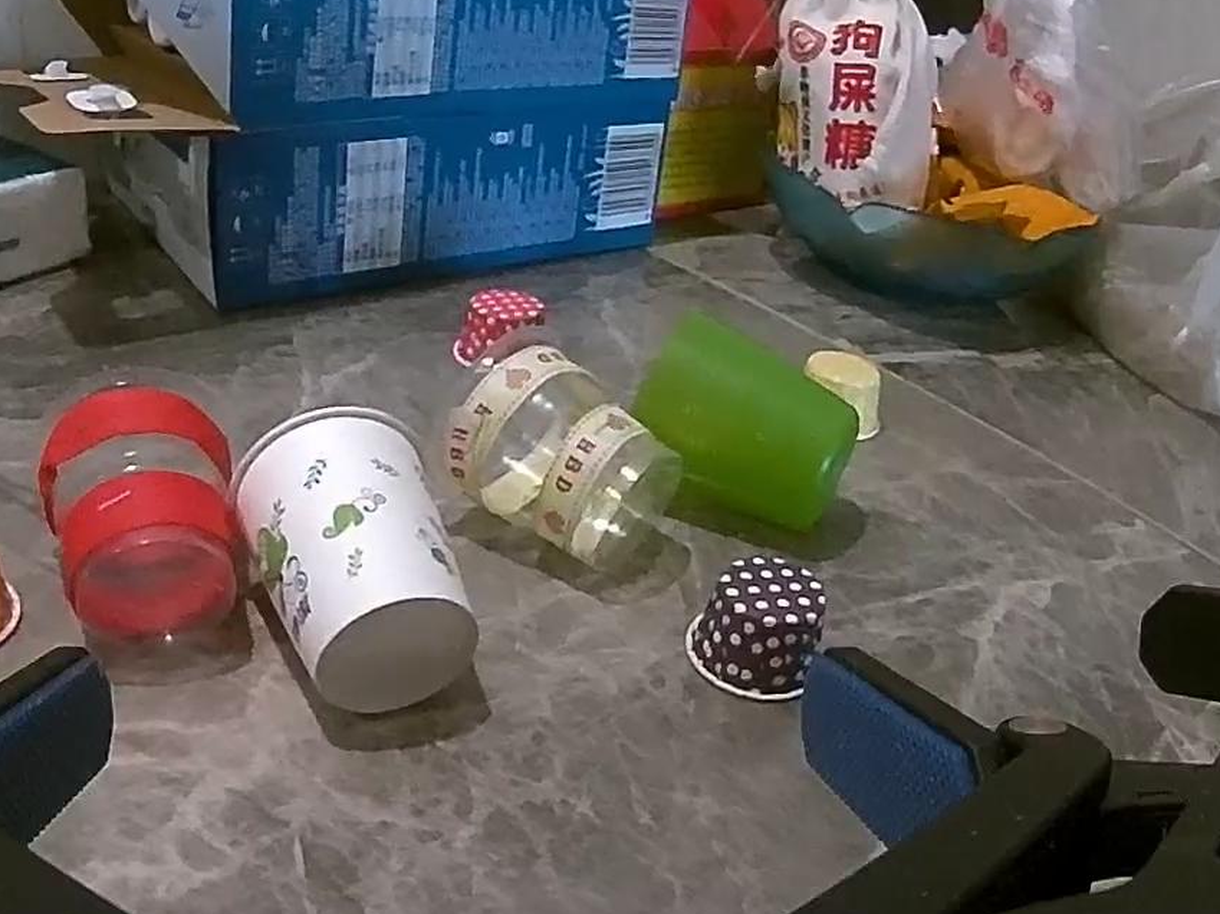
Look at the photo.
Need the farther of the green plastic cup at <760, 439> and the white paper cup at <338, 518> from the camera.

green plastic cup

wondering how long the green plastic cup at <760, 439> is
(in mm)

88

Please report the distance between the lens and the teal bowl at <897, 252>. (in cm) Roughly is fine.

61

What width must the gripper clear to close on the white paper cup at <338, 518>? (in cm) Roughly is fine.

6

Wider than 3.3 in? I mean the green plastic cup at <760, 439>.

No.

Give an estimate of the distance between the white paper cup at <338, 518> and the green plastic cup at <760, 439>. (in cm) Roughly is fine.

18

